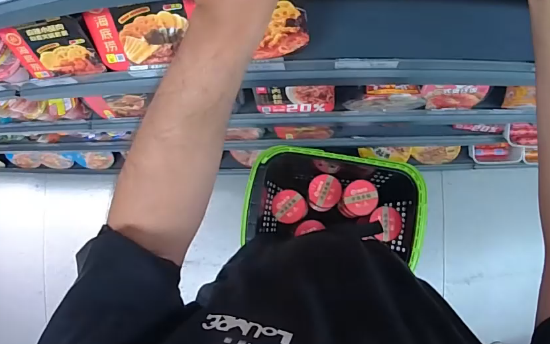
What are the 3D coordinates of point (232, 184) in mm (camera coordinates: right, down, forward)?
(-162, 49, 1552)

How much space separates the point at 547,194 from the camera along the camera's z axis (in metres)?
0.318

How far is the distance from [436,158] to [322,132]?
1.720ft

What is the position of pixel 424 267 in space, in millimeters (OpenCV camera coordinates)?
(590, 387, 1505)

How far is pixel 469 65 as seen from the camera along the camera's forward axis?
2.178ft

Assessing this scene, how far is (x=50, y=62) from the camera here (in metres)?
0.634

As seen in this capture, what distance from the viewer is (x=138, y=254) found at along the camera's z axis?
32.6 centimetres

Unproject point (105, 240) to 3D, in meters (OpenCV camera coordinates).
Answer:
(-0.150, 0.063, 0.335)

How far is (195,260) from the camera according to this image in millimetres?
1656

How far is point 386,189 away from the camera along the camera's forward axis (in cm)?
128.6

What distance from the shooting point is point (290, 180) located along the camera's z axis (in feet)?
4.772

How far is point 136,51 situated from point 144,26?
0.053m

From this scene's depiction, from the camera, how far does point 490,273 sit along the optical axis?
5.223ft

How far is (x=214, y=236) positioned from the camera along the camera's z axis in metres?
1.619
